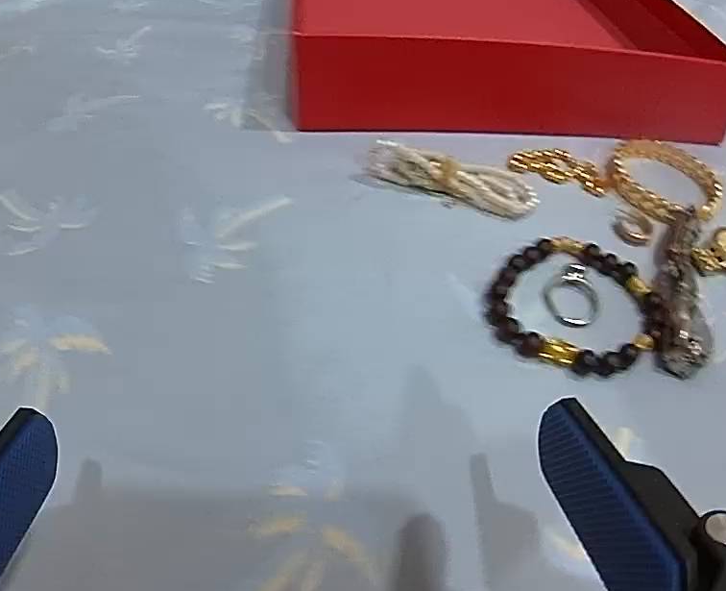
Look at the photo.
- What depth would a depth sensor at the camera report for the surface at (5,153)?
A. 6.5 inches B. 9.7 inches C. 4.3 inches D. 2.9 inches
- B
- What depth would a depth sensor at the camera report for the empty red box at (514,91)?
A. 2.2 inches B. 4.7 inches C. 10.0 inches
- C
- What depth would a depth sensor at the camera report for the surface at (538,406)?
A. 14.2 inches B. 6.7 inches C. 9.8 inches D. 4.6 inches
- B
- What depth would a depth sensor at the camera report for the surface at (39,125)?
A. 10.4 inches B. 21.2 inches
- A
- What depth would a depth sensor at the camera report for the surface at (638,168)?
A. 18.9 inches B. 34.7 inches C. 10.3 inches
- C
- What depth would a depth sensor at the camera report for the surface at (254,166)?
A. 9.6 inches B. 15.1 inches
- A
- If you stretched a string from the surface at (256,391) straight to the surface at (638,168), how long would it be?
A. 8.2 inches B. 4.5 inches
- A
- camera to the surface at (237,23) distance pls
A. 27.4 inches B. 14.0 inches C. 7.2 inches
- B
